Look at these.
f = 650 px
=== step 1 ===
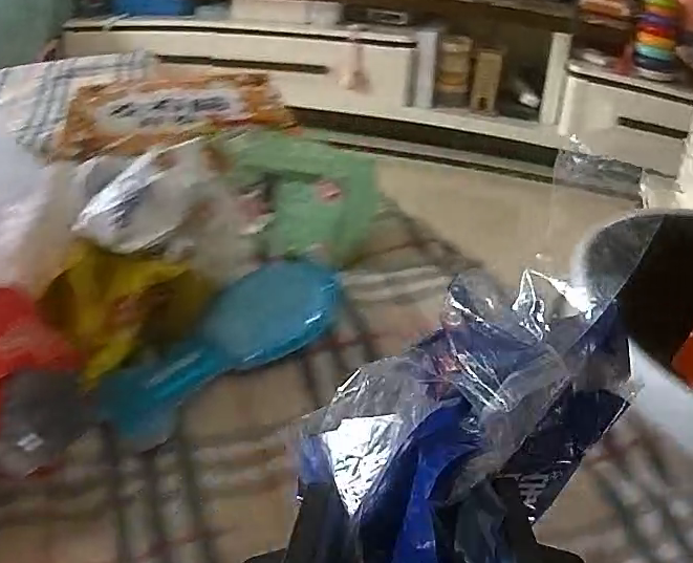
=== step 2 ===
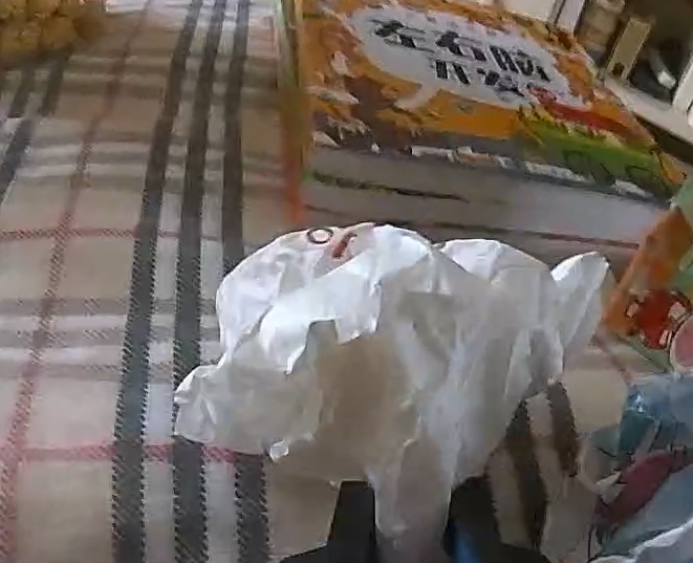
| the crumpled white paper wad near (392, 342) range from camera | 9.0 cm |
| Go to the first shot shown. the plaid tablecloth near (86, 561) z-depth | 15.0 cm |
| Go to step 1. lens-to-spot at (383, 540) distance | 10.2 cm |
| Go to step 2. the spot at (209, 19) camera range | 28.8 cm |
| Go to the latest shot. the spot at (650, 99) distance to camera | 142.2 cm |
